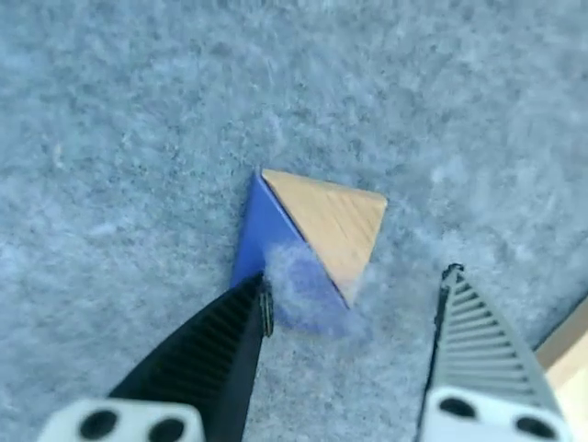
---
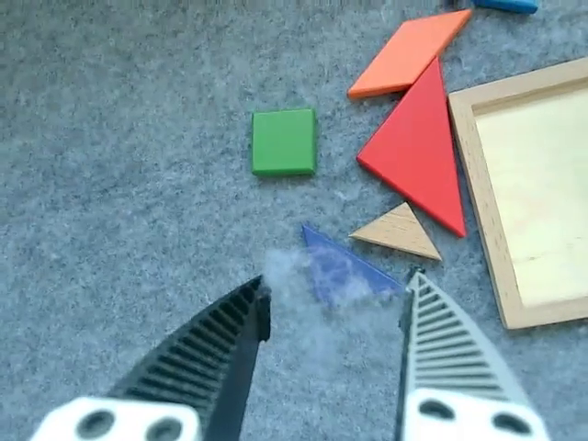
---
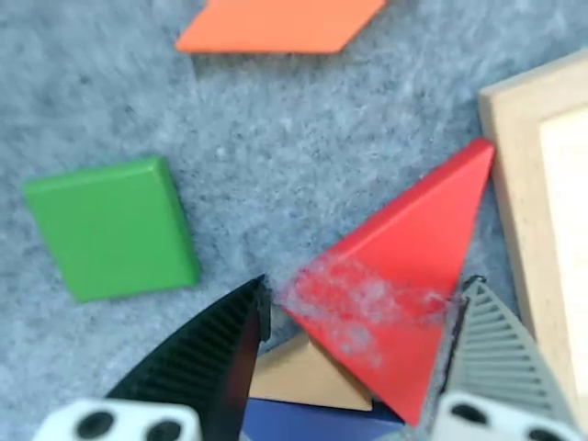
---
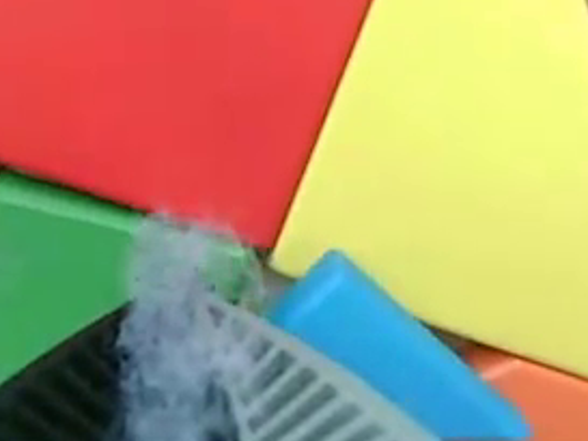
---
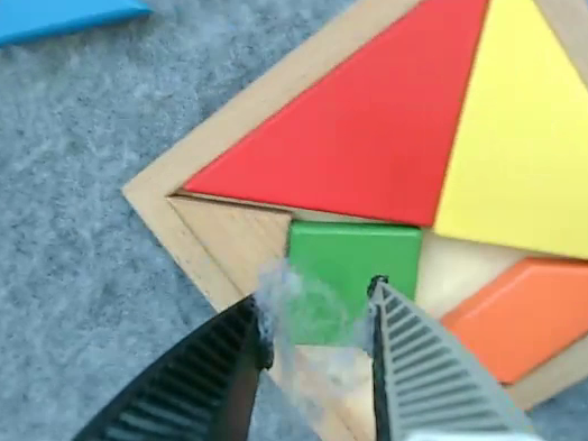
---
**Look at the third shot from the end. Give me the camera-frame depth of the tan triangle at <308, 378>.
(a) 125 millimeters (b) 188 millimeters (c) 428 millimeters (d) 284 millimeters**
a

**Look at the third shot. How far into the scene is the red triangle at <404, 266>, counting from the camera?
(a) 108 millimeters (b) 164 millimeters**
a

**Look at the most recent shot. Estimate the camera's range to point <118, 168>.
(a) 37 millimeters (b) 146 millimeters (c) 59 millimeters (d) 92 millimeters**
b

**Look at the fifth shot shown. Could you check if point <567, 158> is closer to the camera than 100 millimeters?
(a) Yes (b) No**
b

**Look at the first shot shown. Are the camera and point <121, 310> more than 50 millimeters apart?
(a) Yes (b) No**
a

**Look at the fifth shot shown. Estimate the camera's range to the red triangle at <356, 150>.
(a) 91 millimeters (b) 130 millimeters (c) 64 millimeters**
b

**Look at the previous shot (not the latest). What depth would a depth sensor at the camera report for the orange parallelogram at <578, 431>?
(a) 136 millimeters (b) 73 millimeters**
a

